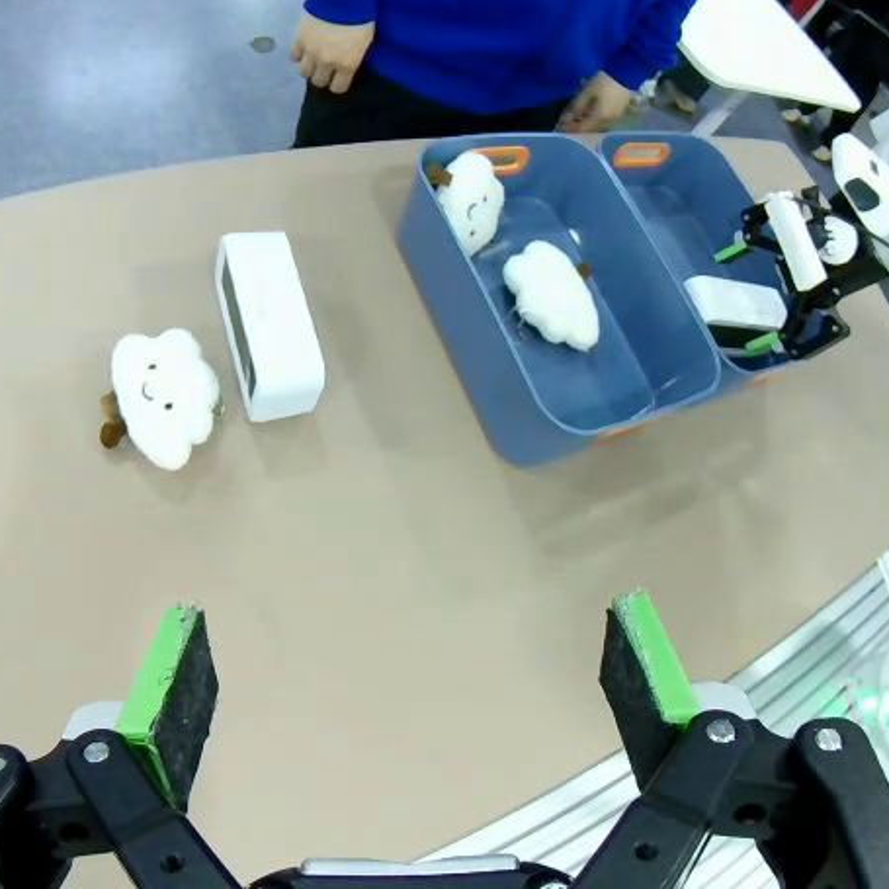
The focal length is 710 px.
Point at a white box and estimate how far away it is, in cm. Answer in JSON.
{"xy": [268, 323], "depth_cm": 47.3}
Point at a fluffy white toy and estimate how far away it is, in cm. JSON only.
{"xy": [555, 303], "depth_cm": 58.8}
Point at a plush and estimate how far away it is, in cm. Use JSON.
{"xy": [165, 401], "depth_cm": 45.7}
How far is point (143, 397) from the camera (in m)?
0.455
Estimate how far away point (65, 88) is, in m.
1.630
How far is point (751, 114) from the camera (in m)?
2.600
